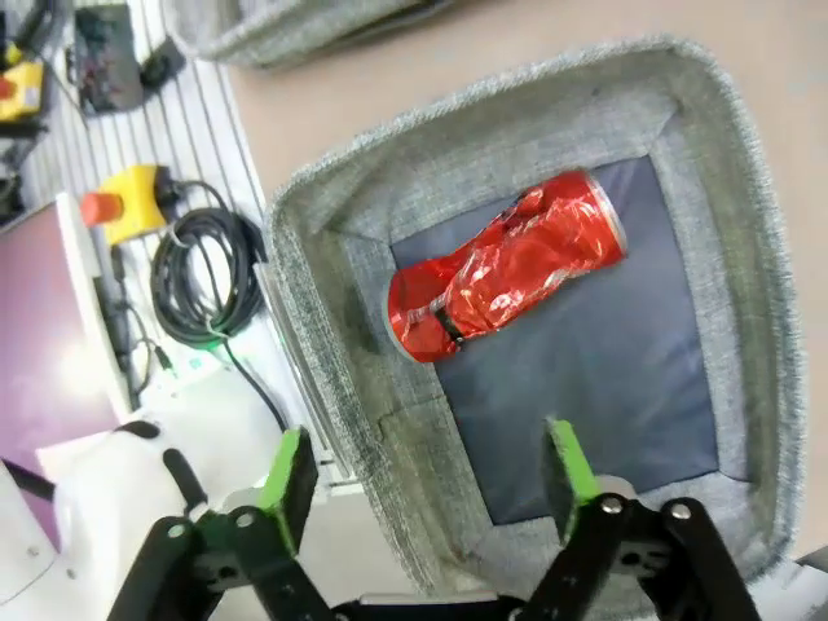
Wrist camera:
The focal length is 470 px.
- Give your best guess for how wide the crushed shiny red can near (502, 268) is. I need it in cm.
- About 4.9cm.
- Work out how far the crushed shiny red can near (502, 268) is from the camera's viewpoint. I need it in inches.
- About 9.1in.
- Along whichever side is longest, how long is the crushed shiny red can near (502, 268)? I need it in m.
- About 0.131m.
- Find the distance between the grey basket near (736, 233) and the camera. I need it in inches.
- About 7.8in.
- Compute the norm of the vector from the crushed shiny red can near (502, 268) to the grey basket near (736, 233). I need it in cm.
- About 12.7cm.
